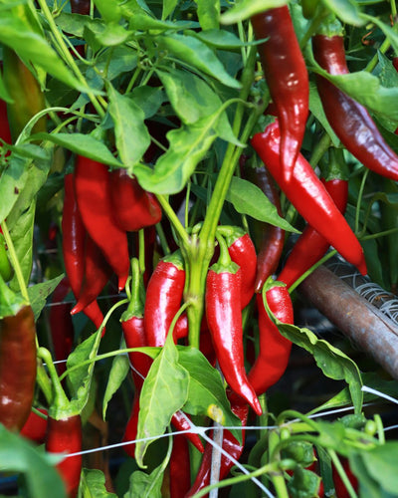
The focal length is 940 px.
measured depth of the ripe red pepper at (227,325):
30.5 in
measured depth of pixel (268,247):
33.2 in
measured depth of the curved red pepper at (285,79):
26.2 in
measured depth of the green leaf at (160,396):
28.4 in
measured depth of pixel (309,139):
37.3 in
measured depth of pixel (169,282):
30.9 in
